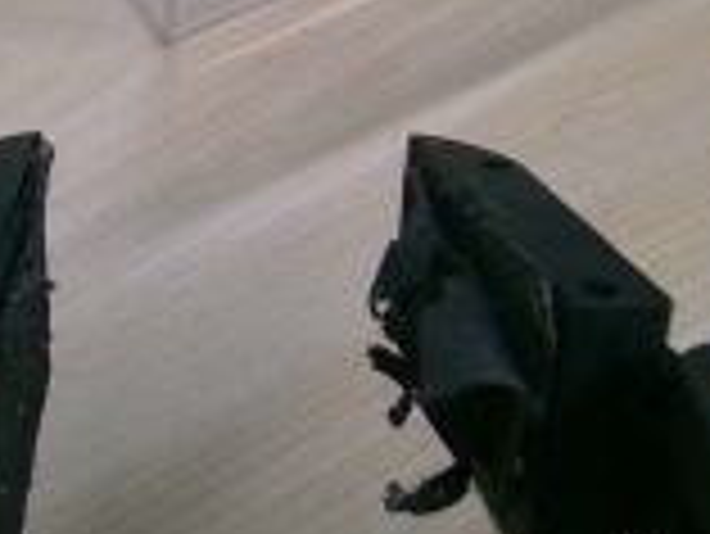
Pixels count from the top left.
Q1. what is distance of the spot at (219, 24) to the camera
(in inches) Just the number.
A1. 7.2

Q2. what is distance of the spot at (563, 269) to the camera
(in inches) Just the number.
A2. 3.3

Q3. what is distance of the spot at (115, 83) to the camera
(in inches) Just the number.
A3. 6.8

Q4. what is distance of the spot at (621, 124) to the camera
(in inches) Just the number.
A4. 7.6

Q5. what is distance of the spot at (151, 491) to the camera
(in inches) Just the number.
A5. 5.6

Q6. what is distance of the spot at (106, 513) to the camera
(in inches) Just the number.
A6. 5.5

